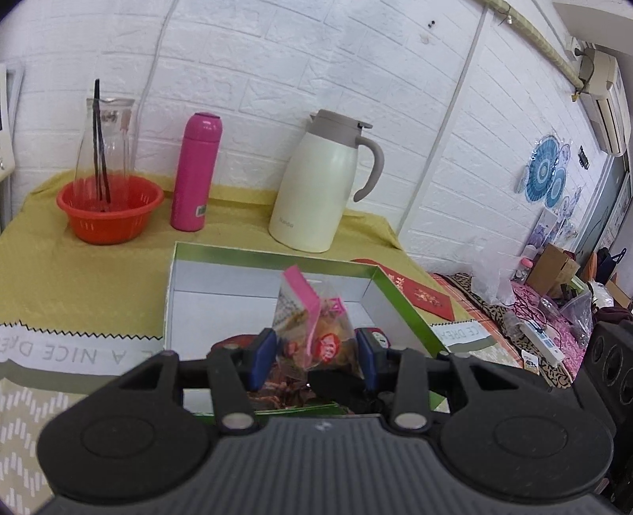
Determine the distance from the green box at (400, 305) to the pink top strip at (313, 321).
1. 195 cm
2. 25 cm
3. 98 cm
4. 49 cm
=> 2
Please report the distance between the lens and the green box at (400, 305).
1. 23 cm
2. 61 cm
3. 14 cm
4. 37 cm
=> 4
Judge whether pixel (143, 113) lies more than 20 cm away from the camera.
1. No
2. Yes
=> 2
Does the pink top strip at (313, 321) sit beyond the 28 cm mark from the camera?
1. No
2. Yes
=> 1
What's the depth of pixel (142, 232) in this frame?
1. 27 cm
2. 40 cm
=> 2
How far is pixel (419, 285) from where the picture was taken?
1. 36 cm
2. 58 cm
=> 2
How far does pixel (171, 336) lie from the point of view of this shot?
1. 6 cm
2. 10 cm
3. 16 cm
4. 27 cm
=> 4
